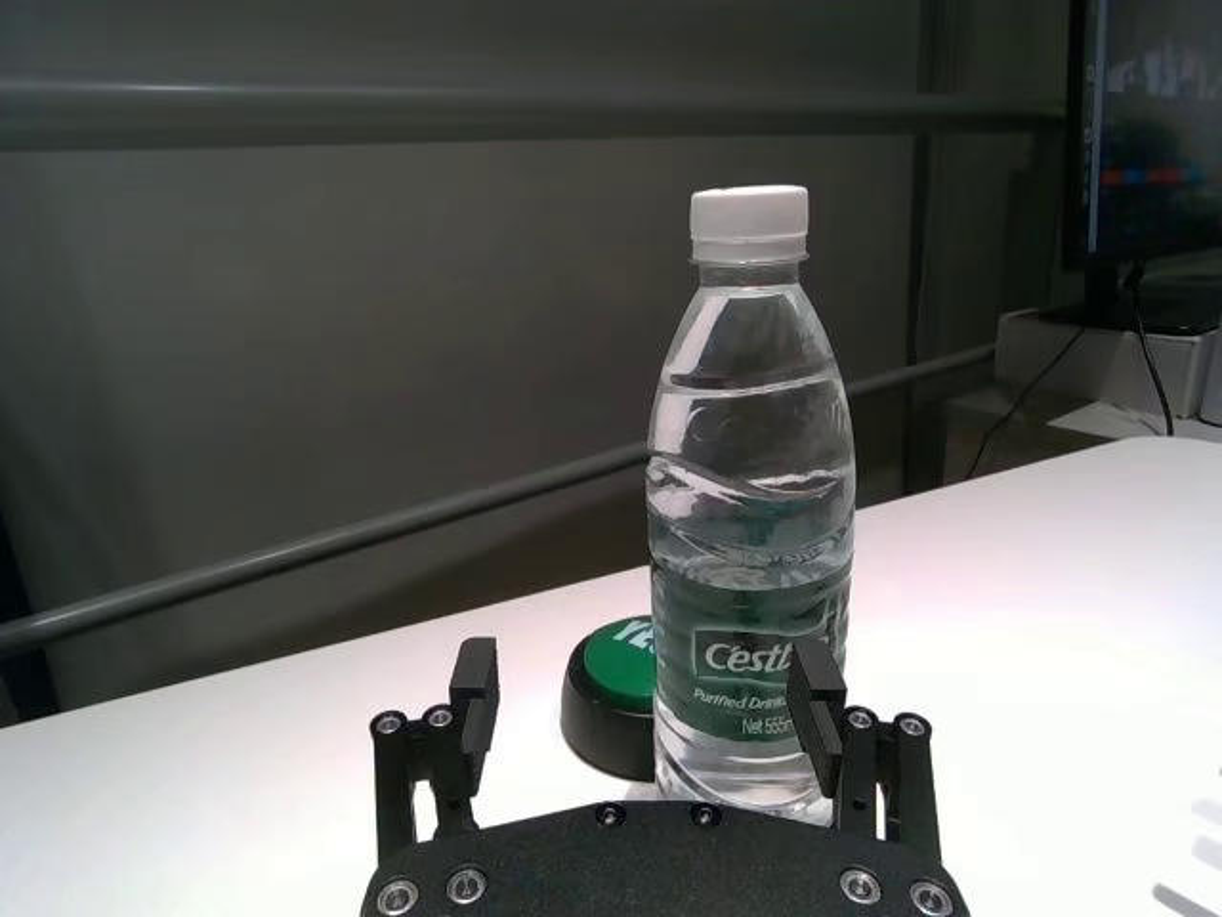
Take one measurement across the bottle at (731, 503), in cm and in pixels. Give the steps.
Actual size ≈ 6.0 cm
Edges: (648, 503), (852, 503)
Apparent size = 852 − 648 = 204 px
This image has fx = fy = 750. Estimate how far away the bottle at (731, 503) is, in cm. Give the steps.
Distance from the camera = focal length × actual size ÷ apparent size = 750 × 6.0 ÷ 204 = 22.1 cm
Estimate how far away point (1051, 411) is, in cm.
97.6
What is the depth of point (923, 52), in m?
1.14
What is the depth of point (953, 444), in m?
1.06
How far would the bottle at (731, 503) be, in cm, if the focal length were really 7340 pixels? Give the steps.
Distance from the camera = focal length × actual size ÷ apparent size = 7340 × 6.0 ÷ 204 = 215.9 cm
